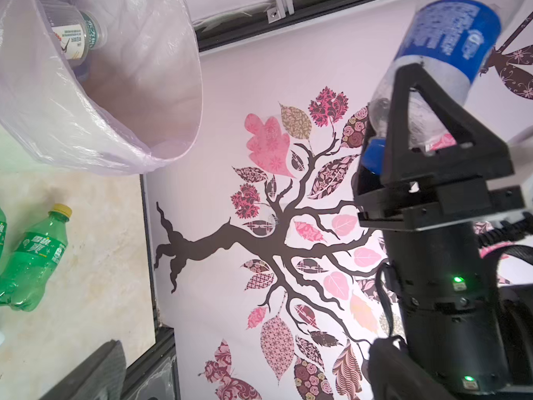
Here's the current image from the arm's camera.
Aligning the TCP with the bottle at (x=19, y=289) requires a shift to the left.
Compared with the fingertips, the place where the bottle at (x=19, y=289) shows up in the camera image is higher.
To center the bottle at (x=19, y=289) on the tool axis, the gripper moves 31.6cm to the left and 17.4cm down.
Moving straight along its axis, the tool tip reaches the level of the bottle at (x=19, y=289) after 22.3cm.
